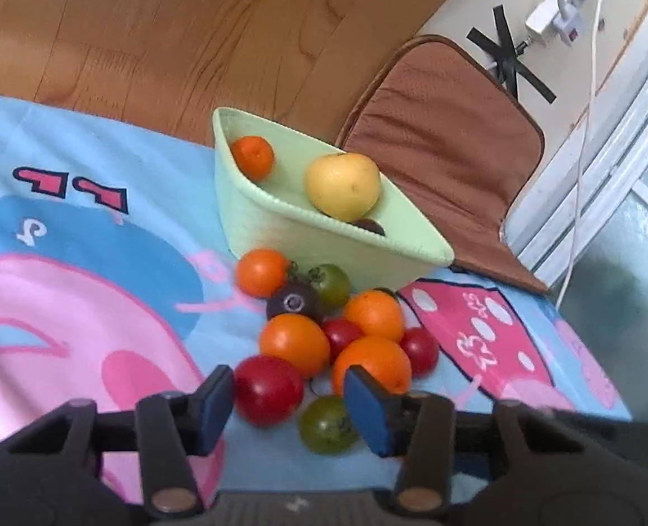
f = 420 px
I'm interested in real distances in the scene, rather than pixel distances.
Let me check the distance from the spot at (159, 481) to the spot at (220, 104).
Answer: 16.2 inches
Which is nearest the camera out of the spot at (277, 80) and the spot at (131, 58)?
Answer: the spot at (131, 58)
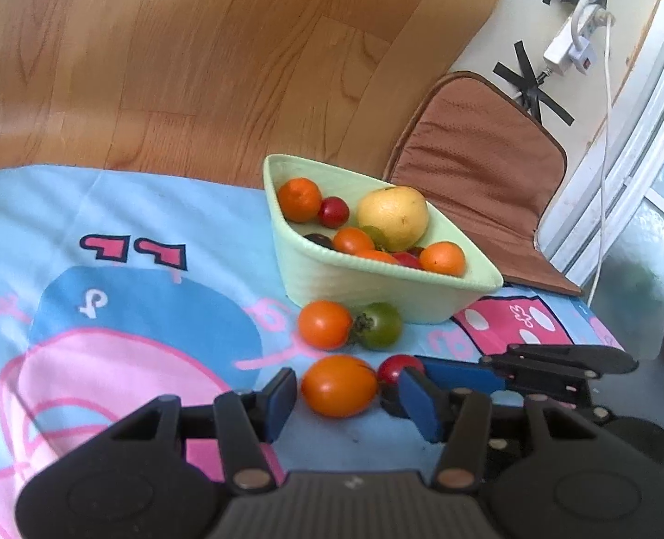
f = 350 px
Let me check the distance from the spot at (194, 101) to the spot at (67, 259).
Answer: 8.8 inches
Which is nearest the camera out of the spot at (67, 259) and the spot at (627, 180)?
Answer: the spot at (67, 259)
